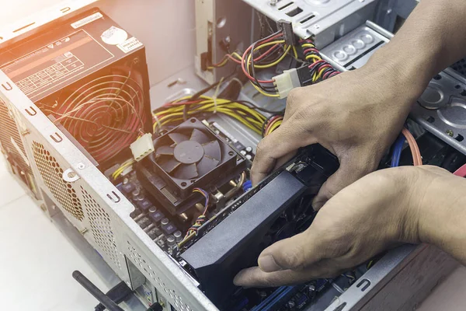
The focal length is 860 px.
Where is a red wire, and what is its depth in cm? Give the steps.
Location: (413, 148)
Edge pixels: (404, 127), (420, 165)
Span in the image = √((420 - 404)² + (165 - 127)²) = 41 px
Physical span ≈ 3.9 cm
Depth = focal length · physical span / span in the image = 860 · 3.9 / 41 = 81.8 cm
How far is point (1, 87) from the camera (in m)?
0.827
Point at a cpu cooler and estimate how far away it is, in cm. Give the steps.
Location: (188, 165)
Edge pixels: (143, 186), (230, 146)
Span in the image = √((230 - 143)² + (186 - 146)²) = 96 px
Physical span ≈ 10.1 cm
Depth = focal length · physical span / span in the image = 860 · 10.1 / 96 = 90.5 cm
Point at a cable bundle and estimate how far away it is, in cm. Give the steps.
Location: (209, 108)
Edge pixels: (154, 111), (267, 110)
Span in the image = √((267 - 154)² + (111 - 110)²) = 113 px
Physical span ≈ 13.7 cm
Depth = focal length · physical span / span in the image = 860 · 13.7 / 113 = 104.3 cm
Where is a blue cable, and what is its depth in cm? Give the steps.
Location: (398, 151)
Edge pixels: (394, 166), (401, 134)
Span in the image = √((401 - 394)² + (166 - 134)²) = 33 px
Physical span ≈ 3.2 cm
Depth = focal length · physical span / span in the image = 860 · 3.2 / 33 = 83.4 cm
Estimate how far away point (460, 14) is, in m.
0.852
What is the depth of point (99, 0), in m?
0.944
